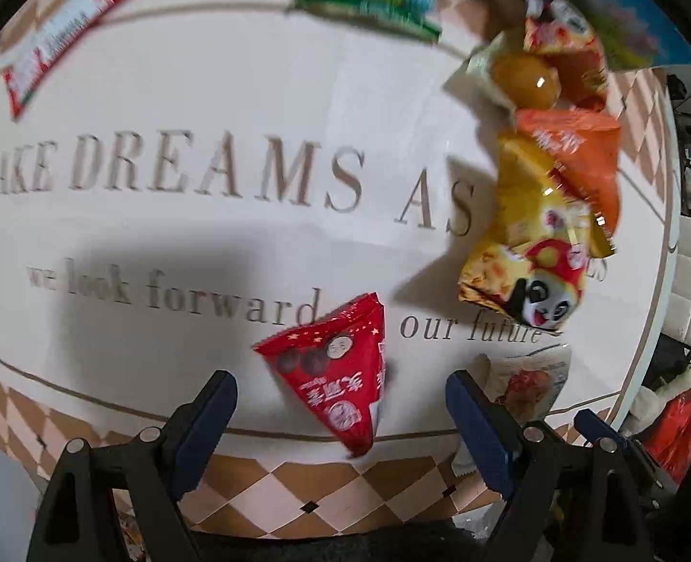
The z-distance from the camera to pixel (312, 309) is 4.8 in.
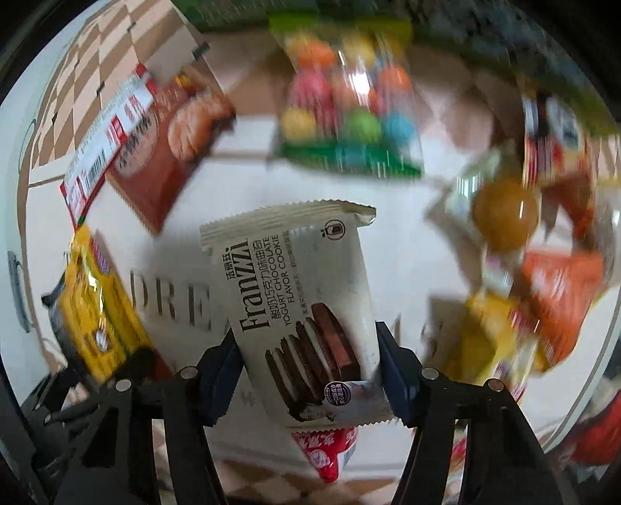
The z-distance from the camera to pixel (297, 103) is 3.5 in.
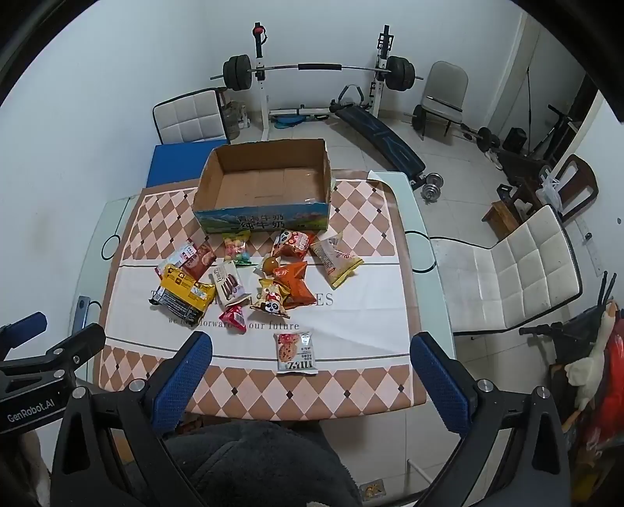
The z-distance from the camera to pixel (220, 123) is 41.9 in.
